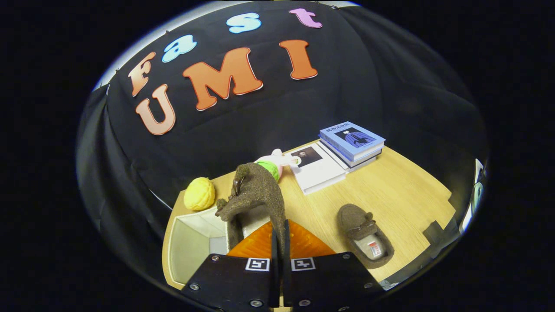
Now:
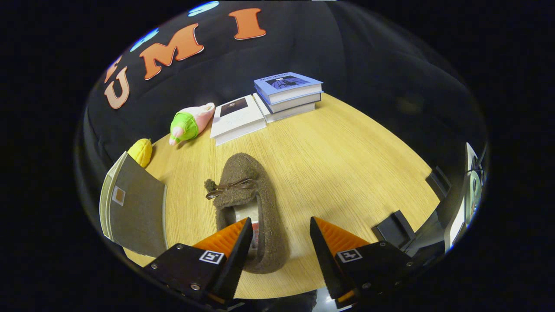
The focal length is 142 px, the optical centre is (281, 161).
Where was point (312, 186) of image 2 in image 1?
[391, 220]
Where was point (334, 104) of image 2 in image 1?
[387, 153]
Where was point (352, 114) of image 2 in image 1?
[401, 162]
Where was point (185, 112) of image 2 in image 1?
[268, 161]
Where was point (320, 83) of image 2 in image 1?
[383, 140]
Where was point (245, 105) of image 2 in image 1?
[318, 156]
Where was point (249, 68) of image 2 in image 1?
[306, 112]
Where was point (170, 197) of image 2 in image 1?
hidden
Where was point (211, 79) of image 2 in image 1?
[272, 122]
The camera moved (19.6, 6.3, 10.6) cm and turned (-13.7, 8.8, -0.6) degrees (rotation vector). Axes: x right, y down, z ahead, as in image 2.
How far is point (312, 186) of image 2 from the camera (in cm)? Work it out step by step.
Same point in image 1: (391, 220)
Lens distortion: too large to triangulate
Depth by eye ≈ 23.5 cm
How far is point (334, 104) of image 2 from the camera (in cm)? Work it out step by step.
Same point in image 1: (387, 153)
Lens distortion: too large to triangulate
Depth by eye ≈ 41.9 cm
